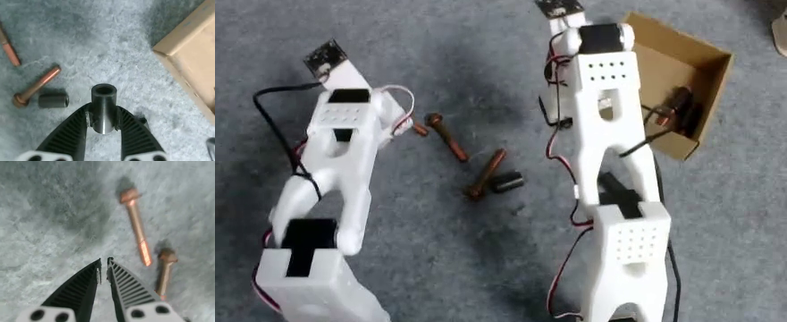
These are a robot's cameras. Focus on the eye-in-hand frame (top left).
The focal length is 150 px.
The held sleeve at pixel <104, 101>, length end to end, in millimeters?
39 mm
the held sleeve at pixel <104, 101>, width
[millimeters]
23 mm
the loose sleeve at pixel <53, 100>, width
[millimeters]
21 mm
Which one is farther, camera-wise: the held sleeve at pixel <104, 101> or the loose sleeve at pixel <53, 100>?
The loose sleeve
